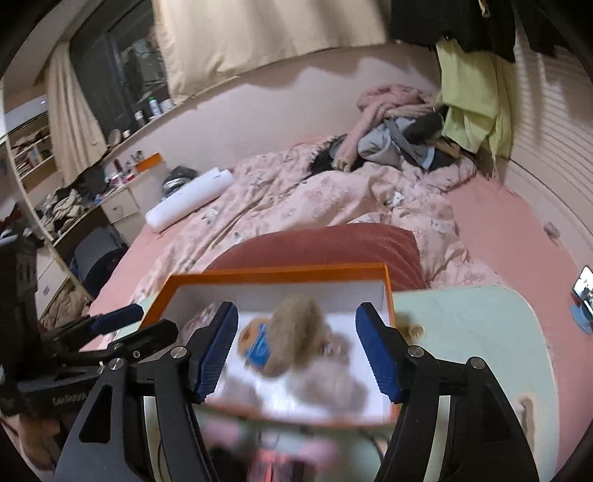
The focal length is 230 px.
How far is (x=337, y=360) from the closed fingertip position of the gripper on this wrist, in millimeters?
95

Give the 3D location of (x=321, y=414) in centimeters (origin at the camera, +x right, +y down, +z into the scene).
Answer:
(2.2, 13.7, 15.2)

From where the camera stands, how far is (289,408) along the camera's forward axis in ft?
0.533

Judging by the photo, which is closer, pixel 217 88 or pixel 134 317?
pixel 134 317

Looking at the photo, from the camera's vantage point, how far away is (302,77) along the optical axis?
3.152 feet

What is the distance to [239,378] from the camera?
19.5 cm

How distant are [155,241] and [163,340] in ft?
3.414

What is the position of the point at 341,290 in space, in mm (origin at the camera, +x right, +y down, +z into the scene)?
(43, 39, 207)

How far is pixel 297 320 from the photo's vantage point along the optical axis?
16.3 cm

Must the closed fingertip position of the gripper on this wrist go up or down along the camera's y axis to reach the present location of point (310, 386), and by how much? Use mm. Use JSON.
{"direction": "down", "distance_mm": 84}

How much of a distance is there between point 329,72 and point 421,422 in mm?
1318

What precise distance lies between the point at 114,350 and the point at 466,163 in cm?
103.5

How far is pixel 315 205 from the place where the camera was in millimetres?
512

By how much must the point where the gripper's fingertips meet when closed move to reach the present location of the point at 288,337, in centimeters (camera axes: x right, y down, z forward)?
(-0.6, 2.9, 3.0)

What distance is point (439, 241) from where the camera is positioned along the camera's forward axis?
0.389 metres

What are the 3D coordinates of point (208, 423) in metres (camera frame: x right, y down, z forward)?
(-0.083, 0.168, 0.160)

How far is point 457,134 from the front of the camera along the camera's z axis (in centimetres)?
65.8

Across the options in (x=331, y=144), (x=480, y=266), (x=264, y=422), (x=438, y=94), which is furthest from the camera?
(x=331, y=144)

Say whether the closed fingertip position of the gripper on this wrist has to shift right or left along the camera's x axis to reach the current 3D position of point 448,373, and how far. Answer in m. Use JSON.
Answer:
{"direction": "right", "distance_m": 0.054}

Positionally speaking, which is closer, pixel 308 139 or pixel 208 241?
pixel 208 241

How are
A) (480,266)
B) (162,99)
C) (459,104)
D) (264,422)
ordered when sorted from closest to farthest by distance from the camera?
(264,422)
(480,266)
(459,104)
(162,99)

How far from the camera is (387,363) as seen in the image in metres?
0.073

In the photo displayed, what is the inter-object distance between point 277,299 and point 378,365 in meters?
0.159

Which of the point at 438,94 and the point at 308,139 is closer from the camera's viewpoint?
the point at 438,94

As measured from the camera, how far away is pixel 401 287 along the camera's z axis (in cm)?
24.7

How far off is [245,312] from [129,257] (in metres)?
1.026
